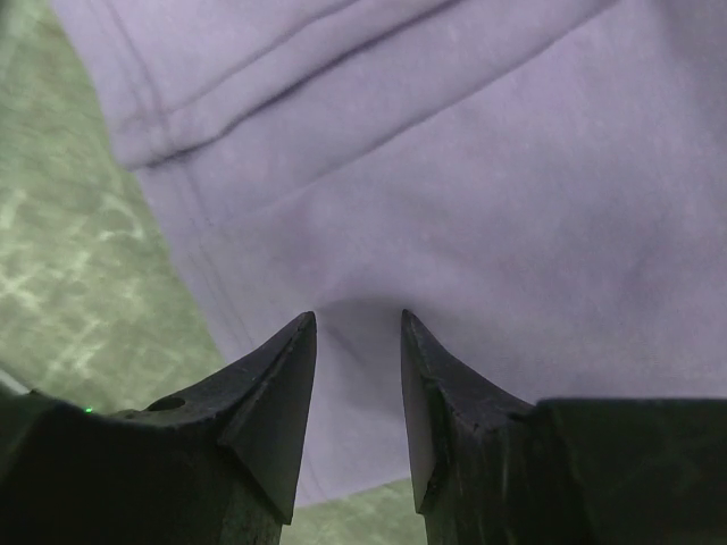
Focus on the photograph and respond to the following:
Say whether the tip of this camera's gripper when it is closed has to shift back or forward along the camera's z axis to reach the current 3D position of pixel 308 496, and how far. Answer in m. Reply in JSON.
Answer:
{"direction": "forward", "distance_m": 0.039}

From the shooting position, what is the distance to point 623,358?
0.135 meters

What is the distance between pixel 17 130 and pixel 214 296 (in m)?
0.113

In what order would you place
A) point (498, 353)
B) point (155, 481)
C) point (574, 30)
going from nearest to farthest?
point (155, 481)
point (574, 30)
point (498, 353)

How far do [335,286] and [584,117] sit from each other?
92 mm

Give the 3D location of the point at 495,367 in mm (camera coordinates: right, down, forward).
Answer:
(41, 32, 148)

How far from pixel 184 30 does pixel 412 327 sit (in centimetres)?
12.7

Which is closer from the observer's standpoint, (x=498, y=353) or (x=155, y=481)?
(x=155, y=481)

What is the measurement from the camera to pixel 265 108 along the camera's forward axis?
151mm

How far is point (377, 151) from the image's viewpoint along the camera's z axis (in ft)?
0.464

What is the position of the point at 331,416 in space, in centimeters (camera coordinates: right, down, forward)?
(-1.6, 5.7, 17.4)

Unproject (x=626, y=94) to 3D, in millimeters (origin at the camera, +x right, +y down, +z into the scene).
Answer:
(67, -46, 117)

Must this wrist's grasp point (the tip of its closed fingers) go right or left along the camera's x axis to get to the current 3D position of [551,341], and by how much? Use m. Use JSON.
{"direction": "right", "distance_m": 0.061}

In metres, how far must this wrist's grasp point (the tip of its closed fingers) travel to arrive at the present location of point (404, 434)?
0.049

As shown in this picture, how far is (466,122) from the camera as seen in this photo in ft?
0.428

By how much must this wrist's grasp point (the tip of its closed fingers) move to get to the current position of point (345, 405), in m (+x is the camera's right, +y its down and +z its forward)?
(-0.005, 0.034, 0.022)

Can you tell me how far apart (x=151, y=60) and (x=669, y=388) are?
0.668 feet

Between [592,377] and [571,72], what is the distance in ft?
0.297

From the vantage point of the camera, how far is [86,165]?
0.181 meters

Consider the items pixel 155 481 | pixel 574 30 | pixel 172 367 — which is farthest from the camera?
pixel 172 367

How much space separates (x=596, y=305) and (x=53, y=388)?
25.4 cm

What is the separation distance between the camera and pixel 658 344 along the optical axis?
131 mm

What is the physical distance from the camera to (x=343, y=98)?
5.54 inches

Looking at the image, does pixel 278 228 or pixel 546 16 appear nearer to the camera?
pixel 546 16

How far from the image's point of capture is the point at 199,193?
0.168m

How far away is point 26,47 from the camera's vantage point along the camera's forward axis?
175mm
